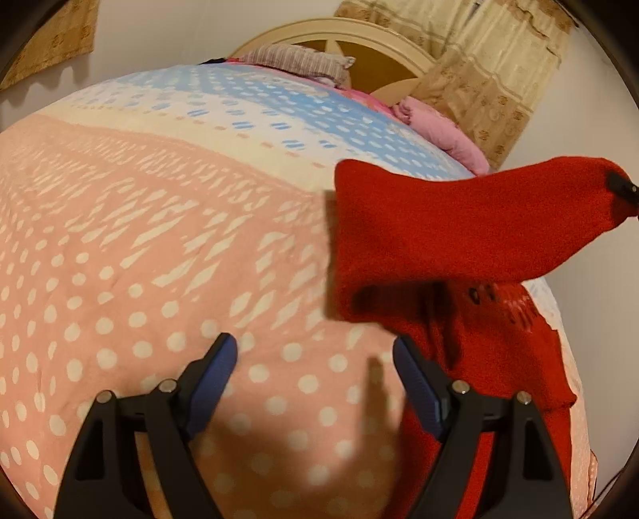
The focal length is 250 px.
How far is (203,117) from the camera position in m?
0.262

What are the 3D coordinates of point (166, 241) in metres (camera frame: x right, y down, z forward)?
(-0.093, -0.019, 0.135)

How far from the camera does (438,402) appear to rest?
66mm

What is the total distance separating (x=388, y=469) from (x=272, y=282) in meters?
0.126

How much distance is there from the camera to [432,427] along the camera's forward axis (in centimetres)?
6.3

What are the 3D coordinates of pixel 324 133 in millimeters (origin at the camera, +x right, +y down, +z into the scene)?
(21, -230, 364)

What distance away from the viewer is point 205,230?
152 millimetres

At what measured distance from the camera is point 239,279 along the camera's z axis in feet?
0.455

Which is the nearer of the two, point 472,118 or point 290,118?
point 290,118

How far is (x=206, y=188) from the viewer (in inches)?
7.00

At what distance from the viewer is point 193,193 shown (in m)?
0.169

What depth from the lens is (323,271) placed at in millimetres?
164

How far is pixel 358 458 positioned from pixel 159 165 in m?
0.259

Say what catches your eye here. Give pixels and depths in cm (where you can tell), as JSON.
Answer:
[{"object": "pink dotted bedspread", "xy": [140, 260], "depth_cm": 12.0}, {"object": "red knitted garment", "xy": [459, 224]}]

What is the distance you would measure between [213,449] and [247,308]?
0.076 metres

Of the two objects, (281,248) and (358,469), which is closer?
(358,469)

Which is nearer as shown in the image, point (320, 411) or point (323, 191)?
point (320, 411)

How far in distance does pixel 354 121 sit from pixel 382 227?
550 millimetres
